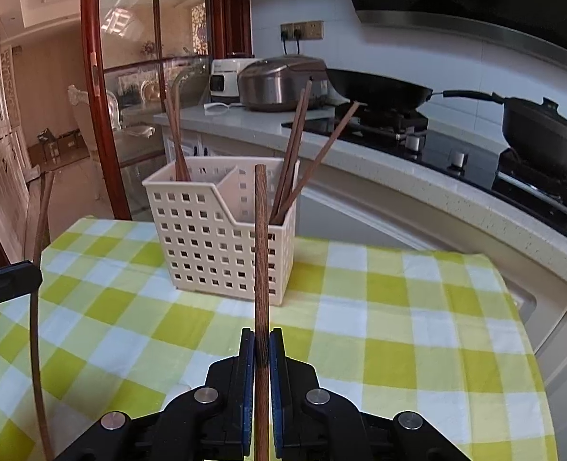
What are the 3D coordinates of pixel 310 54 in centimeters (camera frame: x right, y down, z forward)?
(13.3, -80.2, 117.3)

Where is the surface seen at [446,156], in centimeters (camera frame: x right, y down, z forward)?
(36.1, -17.1, 57.1)

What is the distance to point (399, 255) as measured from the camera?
1.383ft

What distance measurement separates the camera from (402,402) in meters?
0.222

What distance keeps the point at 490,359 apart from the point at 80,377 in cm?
45.3

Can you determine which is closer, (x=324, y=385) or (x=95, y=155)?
(x=324, y=385)

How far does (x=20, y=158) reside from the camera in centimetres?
305.0

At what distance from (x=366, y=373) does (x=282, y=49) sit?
4.760 ft

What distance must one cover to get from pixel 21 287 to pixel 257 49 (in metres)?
1.604

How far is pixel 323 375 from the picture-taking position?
25.2 cm

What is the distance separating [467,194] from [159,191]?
0.438 metres

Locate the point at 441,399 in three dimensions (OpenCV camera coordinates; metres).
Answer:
(0.157, 0.155, 0.220)

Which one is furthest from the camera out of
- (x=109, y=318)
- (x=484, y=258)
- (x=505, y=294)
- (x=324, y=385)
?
(x=484, y=258)

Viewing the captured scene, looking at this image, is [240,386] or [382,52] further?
[382,52]

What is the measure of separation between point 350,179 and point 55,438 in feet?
2.040

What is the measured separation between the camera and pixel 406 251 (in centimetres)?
43.0

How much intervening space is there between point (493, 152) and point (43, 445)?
1.173 meters

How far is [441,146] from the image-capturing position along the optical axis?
65.3cm

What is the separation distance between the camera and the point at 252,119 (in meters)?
0.879

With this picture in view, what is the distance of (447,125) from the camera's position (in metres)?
0.861

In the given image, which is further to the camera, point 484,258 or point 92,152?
point 92,152

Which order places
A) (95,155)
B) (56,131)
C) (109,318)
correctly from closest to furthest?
1. (109,318)
2. (95,155)
3. (56,131)

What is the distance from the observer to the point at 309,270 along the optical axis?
0.386 meters
